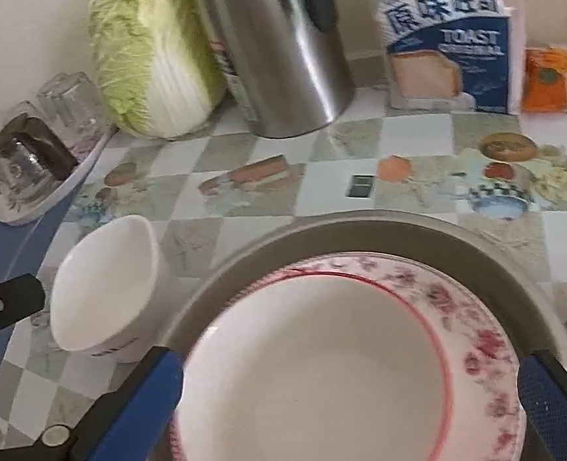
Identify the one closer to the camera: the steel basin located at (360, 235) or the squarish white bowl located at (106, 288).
The steel basin.

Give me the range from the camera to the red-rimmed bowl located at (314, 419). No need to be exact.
About 193 mm.

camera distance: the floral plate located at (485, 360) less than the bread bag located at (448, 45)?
Yes.

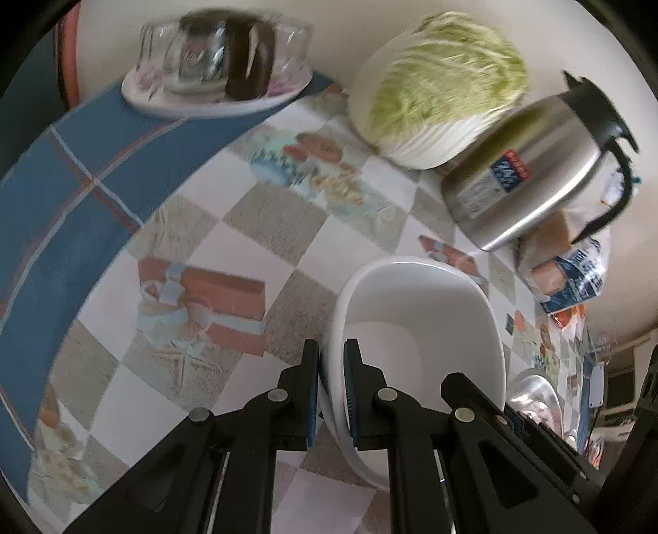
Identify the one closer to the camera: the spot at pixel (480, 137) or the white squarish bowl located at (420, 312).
The white squarish bowl located at (420, 312).

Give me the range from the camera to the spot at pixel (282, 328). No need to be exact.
About 161 mm.

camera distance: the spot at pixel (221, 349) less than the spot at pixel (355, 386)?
No.

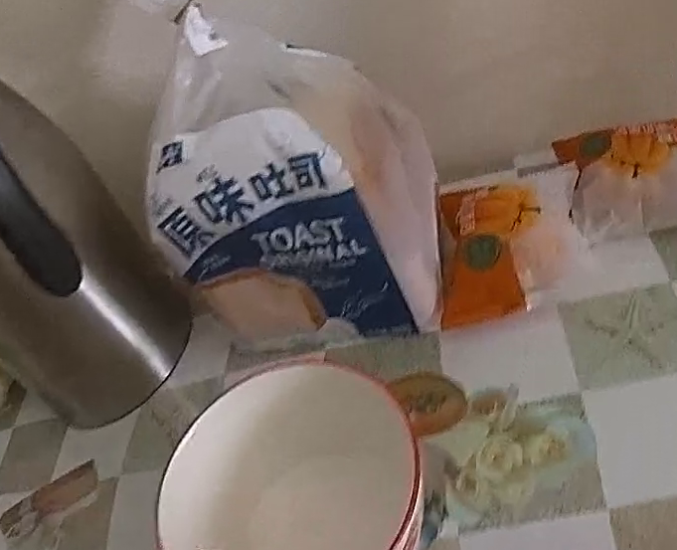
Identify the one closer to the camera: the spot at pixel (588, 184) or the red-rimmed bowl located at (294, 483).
The red-rimmed bowl located at (294, 483).

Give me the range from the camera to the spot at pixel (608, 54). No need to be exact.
About 368 mm.

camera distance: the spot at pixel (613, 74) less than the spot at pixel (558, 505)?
No.

